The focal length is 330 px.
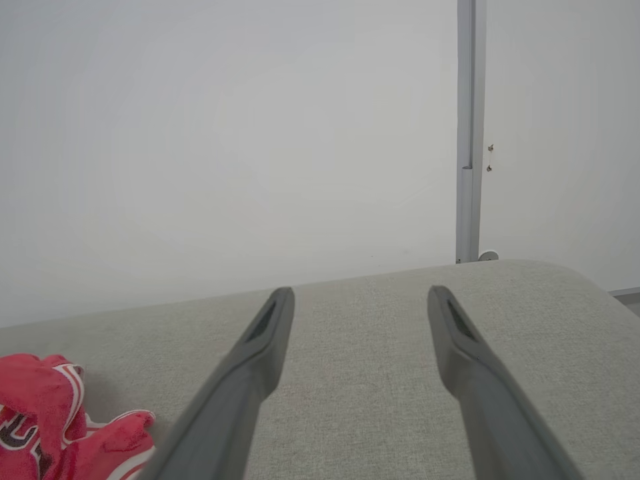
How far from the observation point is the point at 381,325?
0.365 m

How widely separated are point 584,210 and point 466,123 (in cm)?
34.8

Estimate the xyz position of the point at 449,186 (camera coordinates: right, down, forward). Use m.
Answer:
(0.235, -0.097, 0.576)

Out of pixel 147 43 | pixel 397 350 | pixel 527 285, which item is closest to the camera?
pixel 397 350

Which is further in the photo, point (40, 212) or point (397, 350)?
point (40, 212)

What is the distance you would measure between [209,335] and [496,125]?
0.591 metres

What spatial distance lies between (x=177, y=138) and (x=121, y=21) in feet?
0.562

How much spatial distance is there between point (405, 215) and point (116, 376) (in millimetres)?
479

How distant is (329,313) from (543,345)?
0.753ft

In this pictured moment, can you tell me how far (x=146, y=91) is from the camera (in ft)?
1.711

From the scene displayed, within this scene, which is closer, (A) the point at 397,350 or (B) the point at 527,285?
(A) the point at 397,350

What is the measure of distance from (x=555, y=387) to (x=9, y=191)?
820mm

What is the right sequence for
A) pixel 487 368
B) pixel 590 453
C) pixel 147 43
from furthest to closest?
pixel 147 43 > pixel 590 453 > pixel 487 368

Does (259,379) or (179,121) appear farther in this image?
(179,121)

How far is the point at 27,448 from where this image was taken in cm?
22.6

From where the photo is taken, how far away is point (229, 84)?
0.517 metres

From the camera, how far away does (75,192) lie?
1.927ft

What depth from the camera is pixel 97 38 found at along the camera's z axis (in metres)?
0.493

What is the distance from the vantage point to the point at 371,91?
0.517 meters

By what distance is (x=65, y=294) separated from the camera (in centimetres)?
66.7

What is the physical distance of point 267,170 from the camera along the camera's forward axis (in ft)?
1.869

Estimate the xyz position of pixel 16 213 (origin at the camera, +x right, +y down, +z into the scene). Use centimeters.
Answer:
(-52.3, -4.6, 60.4)

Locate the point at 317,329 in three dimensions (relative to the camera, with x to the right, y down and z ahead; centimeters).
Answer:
(-0.2, 10.1, 37.5)
